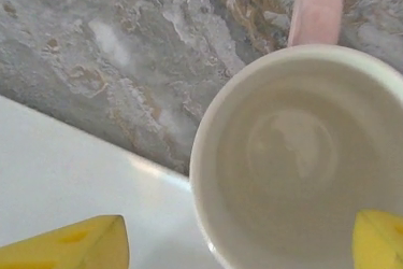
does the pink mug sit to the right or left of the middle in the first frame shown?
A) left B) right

B

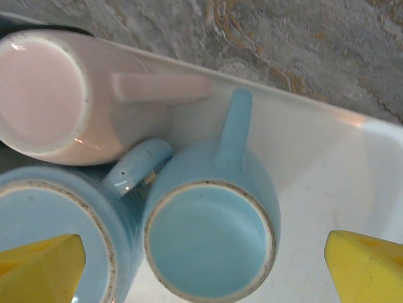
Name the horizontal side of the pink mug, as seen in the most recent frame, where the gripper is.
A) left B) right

B

